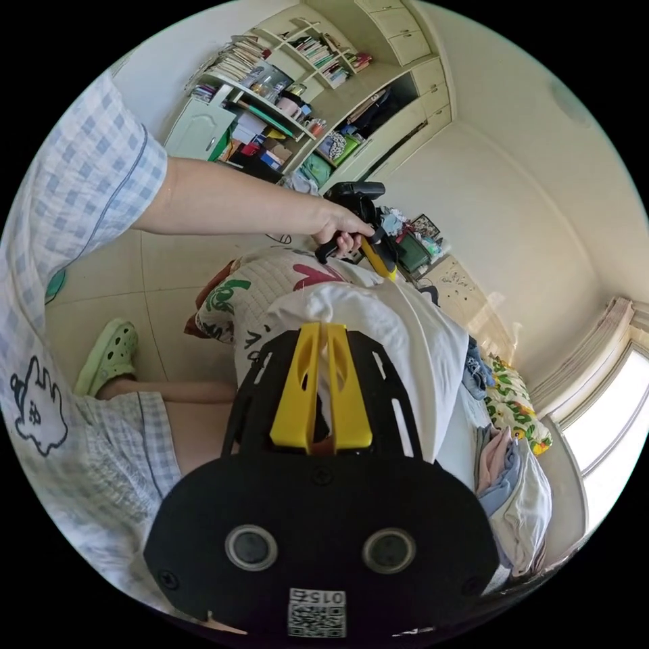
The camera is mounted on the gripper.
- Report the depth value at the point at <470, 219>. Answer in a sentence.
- It's about 1.86 meters away.
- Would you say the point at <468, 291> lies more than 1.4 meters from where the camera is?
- Yes.
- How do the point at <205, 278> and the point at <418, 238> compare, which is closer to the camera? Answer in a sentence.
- The point at <205, 278> sits closer.
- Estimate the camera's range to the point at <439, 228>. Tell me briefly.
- Close to 2.10 meters.
